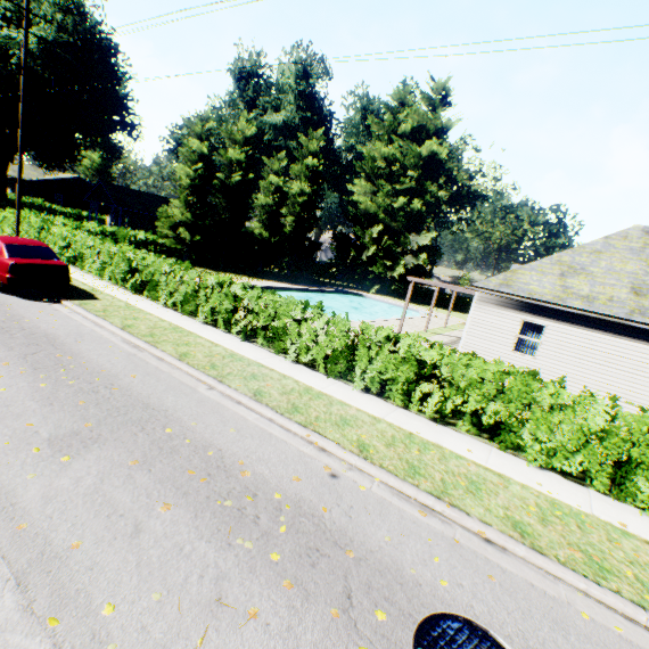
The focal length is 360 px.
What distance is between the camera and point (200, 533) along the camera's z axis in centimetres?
416

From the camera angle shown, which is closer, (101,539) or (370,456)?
(101,539)

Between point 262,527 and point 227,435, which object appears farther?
point 227,435

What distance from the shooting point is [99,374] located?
7.54m

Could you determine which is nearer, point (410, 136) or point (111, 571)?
point (111, 571)

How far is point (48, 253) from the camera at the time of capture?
1243 cm

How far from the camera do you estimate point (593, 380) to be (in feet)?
48.3

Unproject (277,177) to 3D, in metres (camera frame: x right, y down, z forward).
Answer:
(-4.98, -15.39, 38.15)

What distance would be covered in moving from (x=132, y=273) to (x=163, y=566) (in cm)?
1584

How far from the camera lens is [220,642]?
3089 millimetres

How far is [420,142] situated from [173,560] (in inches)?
1838

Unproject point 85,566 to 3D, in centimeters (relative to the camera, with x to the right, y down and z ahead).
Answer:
(-233, 236, 347)

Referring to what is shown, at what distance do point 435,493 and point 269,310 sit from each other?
810cm

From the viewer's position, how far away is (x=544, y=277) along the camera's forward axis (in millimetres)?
16264

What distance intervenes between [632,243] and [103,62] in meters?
48.5

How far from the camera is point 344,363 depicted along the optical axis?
10075mm

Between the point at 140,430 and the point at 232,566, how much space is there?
9.84 feet

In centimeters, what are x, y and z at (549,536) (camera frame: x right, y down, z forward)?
(332, 314, 541)

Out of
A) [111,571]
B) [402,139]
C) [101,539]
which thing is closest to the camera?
[111,571]

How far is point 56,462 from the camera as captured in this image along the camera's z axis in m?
4.73

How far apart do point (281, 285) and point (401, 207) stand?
19.9 m

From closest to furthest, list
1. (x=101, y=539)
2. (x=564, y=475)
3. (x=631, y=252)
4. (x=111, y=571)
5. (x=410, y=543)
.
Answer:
(x=111, y=571) < (x=101, y=539) < (x=410, y=543) < (x=564, y=475) < (x=631, y=252)

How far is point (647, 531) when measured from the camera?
20.3 ft
